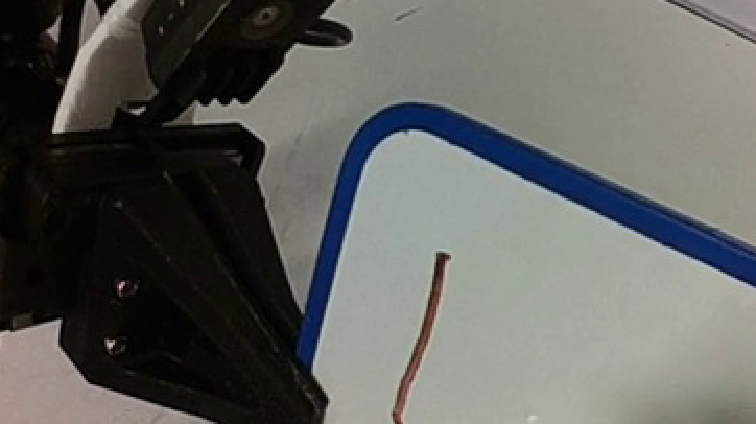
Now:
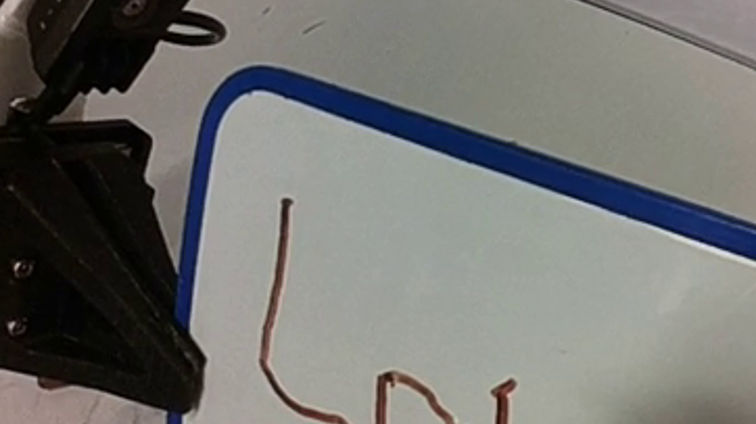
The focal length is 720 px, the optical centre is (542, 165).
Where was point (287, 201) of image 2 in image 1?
[442, 255]
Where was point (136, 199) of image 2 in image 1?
[251, 214]
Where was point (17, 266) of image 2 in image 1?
[121, 285]
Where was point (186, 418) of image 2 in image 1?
out of view
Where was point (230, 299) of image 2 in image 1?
[362, 344]
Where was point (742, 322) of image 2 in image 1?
out of view
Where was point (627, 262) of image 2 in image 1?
out of view
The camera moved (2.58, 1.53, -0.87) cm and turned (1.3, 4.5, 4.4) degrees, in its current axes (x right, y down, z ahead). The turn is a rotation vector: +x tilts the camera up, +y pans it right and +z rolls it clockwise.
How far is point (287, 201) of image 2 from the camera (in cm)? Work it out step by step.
Match in image 1: (442, 255)
Lens distortion: too large to triangulate
Depth by eye ≈ 15.3 cm
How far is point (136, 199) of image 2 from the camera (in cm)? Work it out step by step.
Match in image 1: (251, 214)
Lens distortion: too large to triangulate
Depth by eye ≈ 19.7 cm
